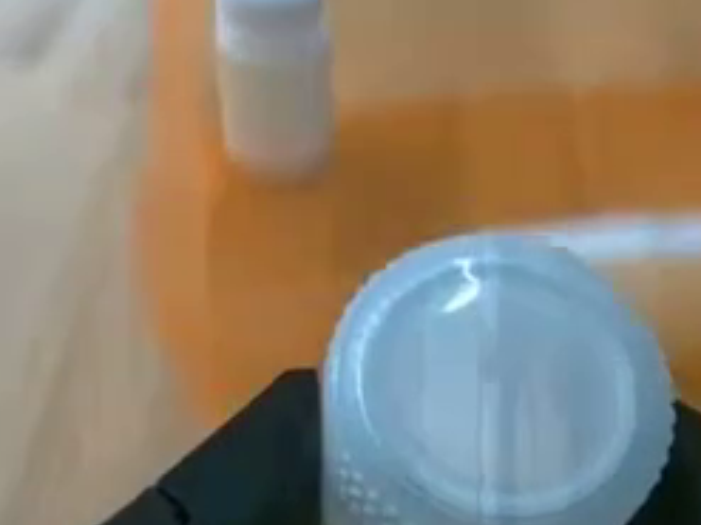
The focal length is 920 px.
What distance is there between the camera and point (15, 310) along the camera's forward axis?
285 millimetres

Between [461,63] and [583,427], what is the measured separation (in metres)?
0.305

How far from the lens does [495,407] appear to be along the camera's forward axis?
0.084 metres

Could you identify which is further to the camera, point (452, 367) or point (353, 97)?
point (353, 97)

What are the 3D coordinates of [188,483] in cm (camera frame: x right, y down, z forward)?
(-1.3, 1.8, 7.5)

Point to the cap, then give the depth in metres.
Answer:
(495, 387), 0.084 metres

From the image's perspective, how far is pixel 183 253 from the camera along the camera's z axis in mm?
304

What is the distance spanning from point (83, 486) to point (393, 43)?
20.8 cm

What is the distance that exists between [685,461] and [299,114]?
0.252 metres

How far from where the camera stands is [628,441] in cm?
8.2

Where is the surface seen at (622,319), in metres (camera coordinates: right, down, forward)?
(0.027, 0.006, 0.089)

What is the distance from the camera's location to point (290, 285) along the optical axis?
0.292 metres

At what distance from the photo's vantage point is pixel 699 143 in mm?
350

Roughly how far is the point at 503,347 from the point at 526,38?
30.3cm

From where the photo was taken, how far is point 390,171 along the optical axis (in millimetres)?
337

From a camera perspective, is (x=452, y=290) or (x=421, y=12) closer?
(x=452, y=290)

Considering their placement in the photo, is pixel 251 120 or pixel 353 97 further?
pixel 353 97

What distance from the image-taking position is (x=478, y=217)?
1.044ft
